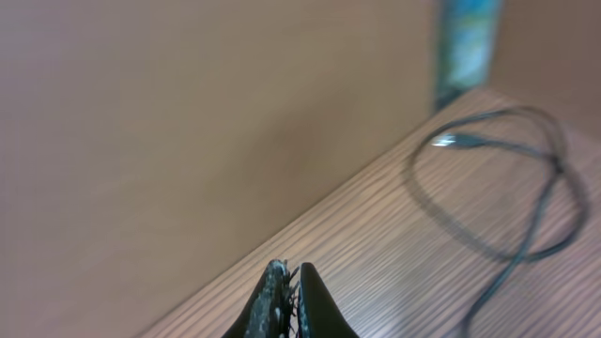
Prompt: Estimate the depth separation of point (470, 83) relative to point (565, 304). Use metres.
Response: 0.143

Prompt: Can you tell how far point (501, 31) is from the camera? Use metres.
Response: 0.294

Prompt: From where this photo was taken, how far away is point (531, 147)? Use metres.
Response: 0.296

Prompt: Distance of point (65, 314) from the lens? Use metres.
Response: 0.255

